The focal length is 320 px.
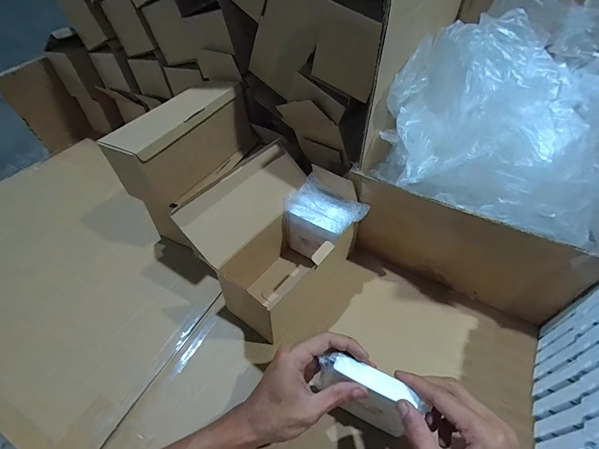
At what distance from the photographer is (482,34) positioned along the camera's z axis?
373 mm

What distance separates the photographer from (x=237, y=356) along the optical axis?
1.378 ft

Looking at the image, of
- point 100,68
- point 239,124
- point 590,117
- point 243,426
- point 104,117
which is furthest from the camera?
point 104,117

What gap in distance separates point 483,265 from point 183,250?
44.6 cm

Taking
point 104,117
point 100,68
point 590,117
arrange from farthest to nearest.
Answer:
point 104,117 → point 100,68 → point 590,117

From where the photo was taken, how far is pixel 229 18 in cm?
48.7

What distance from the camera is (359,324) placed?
0.46m

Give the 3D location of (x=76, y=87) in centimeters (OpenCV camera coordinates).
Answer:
(-50.4, -30.9, 69.5)

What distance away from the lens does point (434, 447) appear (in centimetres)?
27.2

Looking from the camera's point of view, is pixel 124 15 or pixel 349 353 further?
pixel 124 15

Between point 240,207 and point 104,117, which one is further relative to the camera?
point 104,117

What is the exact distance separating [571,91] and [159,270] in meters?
0.63

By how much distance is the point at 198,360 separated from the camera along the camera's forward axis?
417 mm

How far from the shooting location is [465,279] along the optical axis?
1.535ft

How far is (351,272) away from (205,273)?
231 mm

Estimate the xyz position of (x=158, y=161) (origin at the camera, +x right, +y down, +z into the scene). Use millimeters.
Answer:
(-193, -86, 427)

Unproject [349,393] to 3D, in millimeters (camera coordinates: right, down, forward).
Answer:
(49, 168, 317)

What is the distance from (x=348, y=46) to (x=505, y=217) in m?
0.28

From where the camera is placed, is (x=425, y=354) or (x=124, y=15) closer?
(x=425, y=354)

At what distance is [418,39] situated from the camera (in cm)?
41.6

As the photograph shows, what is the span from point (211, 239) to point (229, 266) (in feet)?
0.15

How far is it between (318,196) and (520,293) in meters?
0.30

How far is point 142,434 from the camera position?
1.177 feet
